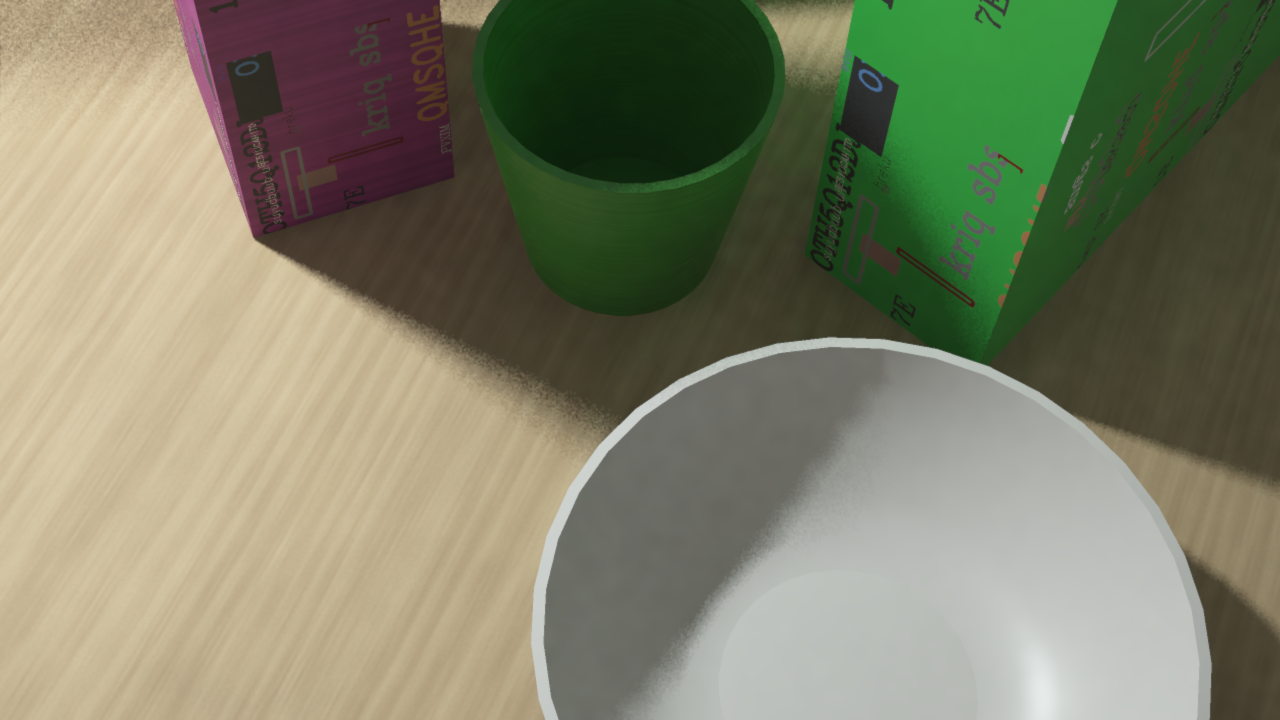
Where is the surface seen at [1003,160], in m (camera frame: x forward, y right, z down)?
(0.469, 0.093, -0.051)

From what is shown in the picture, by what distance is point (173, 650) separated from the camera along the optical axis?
0.494 metres

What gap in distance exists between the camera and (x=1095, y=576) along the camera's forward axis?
1.600ft

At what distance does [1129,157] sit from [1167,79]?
3.1 cm

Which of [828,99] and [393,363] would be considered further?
[828,99]

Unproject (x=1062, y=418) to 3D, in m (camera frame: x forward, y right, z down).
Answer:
(0.487, 0.112, 0.016)

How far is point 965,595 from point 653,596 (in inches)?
3.42

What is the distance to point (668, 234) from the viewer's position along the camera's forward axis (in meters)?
0.506

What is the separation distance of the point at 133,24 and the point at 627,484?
24.9cm

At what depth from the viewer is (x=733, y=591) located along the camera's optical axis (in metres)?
0.504

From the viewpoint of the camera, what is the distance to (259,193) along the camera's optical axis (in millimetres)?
547

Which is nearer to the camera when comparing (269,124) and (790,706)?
(790,706)

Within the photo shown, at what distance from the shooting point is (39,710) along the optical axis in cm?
48.4

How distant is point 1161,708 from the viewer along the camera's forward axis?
18.08 inches

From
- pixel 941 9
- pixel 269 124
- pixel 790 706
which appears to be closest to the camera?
pixel 941 9

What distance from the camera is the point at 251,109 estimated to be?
515mm

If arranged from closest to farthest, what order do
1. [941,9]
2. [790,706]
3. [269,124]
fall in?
[941,9] → [790,706] → [269,124]

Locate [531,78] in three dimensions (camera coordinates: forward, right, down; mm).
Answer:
(538, -32, -83)

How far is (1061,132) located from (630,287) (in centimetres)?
14.2

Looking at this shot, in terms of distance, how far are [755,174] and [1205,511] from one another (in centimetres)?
17.2

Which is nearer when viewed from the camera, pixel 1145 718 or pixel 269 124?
pixel 1145 718

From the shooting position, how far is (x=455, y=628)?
500 millimetres
